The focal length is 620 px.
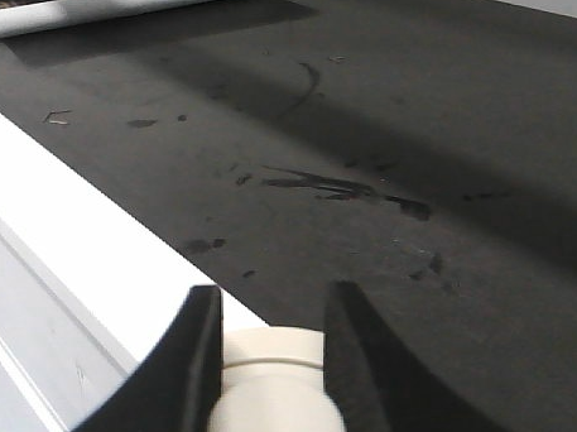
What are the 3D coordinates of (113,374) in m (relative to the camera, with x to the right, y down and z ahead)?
(-0.104, 0.094, 0.376)

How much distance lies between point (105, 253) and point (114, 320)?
0.183 feet

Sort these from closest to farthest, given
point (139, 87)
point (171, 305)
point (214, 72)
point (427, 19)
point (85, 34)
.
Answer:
1. point (171, 305)
2. point (139, 87)
3. point (214, 72)
4. point (85, 34)
5. point (427, 19)

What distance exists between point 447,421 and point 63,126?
529 mm

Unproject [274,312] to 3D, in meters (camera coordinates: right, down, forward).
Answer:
(-0.008, 0.055, 0.358)

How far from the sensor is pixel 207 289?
0.120m

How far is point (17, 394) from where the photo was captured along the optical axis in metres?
0.625

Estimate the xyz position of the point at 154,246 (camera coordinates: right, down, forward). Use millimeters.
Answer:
(-81, 19, 376)

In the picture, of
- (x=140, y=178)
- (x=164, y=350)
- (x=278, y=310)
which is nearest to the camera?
(x=164, y=350)

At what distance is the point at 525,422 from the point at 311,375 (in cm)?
21.8

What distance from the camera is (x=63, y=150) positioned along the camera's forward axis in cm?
51.5

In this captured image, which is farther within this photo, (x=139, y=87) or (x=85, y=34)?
(x=85, y=34)

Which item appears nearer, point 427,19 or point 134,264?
point 134,264

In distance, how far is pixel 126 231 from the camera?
1.273ft

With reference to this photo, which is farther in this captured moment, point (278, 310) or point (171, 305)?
point (278, 310)

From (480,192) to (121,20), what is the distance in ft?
1.854

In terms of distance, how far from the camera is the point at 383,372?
0.090m

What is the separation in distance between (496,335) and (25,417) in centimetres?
48.7

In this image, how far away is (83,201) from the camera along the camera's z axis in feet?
1.359

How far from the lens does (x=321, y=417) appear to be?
0.099 metres

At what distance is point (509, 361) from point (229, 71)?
452 mm

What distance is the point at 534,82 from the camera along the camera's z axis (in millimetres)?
668

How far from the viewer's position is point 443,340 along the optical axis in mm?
346
